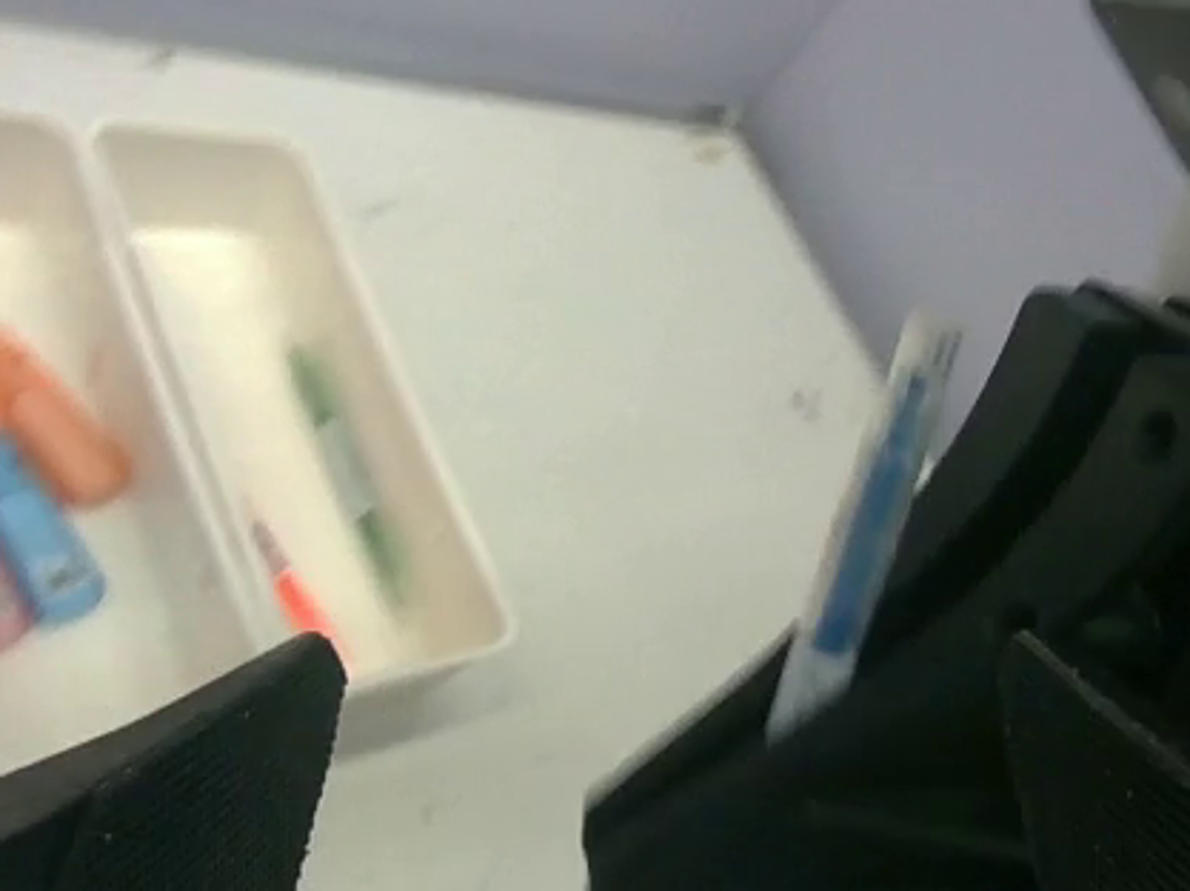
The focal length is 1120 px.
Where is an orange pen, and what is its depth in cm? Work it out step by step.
Position in the image: (78, 455)
Edges: (9, 435), (67, 389)
Span in pixels = sqrt((67 - 9)^2 + (435 - 389)^2) = 74 px
Actual span ≈ 2.8 cm
Distance = focal length * actual span / span in pixels = 1120 * 2.8 / 74 = 42.4 cm
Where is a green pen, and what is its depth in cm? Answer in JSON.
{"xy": [343, 461], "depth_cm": 50.1}
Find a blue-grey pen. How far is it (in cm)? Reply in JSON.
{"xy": [877, 504], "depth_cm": 16.2}
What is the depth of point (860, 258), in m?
0.89
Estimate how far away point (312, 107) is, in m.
0.62
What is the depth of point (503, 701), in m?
0.50
